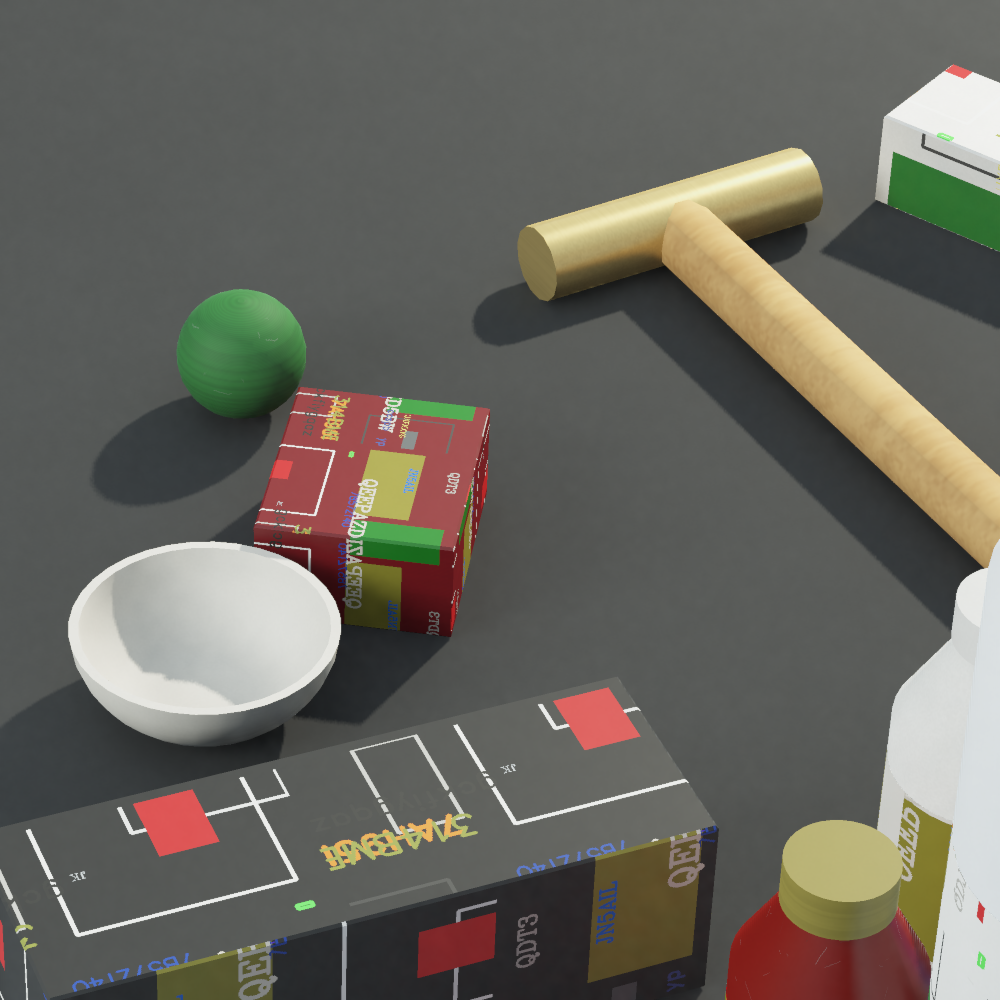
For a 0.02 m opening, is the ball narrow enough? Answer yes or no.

No.

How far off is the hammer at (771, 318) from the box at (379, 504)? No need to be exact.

Approx. 0.2 m.

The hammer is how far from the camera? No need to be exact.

Approx. 1.4 m.

